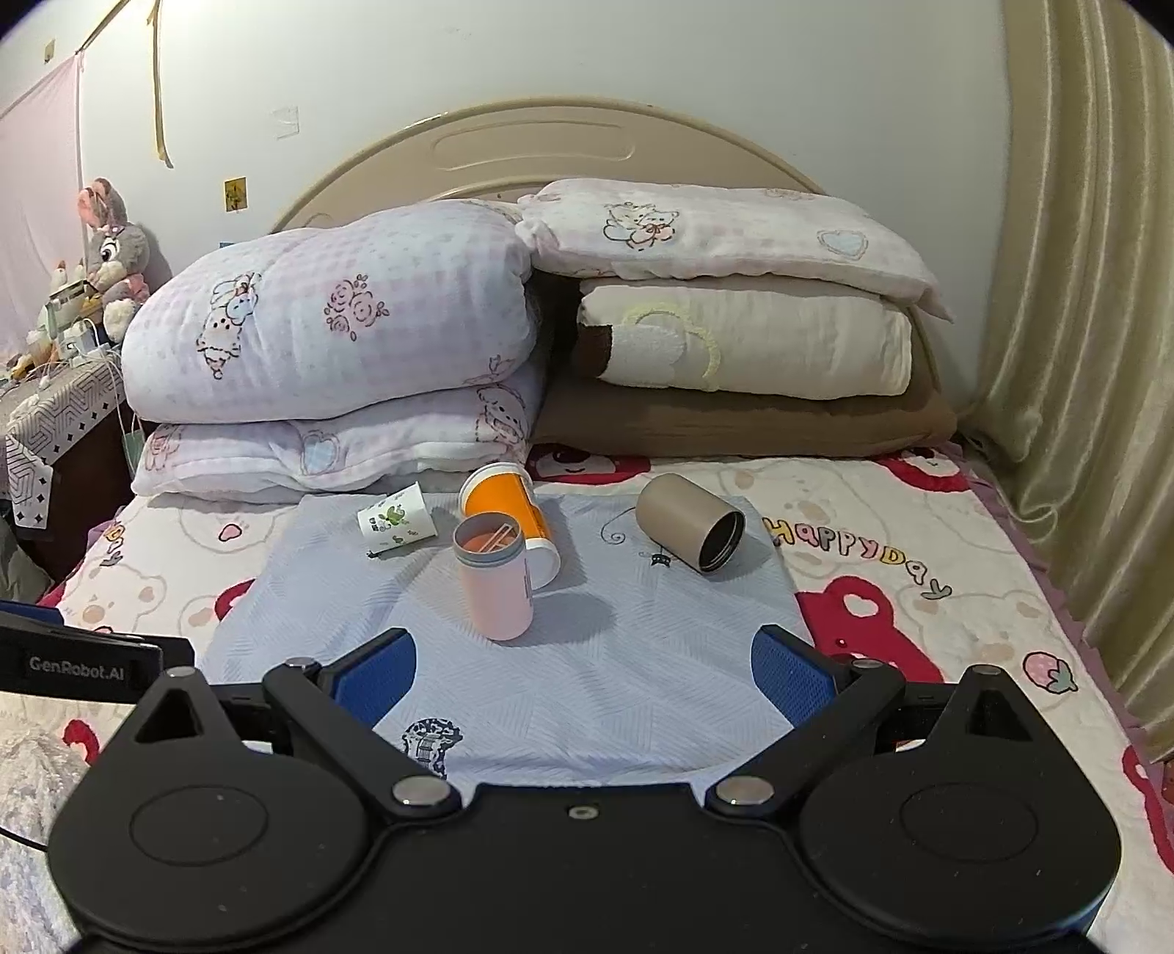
<question>Of two statements, 'the white printed cup @ (397, 521) is left of the centre' and 'the white printed cup @ (397, 521) is right of the centre', which is true, the first or the second?</question>
<answer>The first</answer>
<question>To bring the taupe cup @ (695, 525) into the middle of the view after focusing on the white printed cup @ (397, 521), should I tell the operator to pan right or left?</question>
<answer>Right</answer>
<question>If this photo were rotated 180 degrees, which side of the taupe cup @ (695, 525) would the pink cup @ (486, 541) be on: left or right?</question>
<answer>Right</answer>
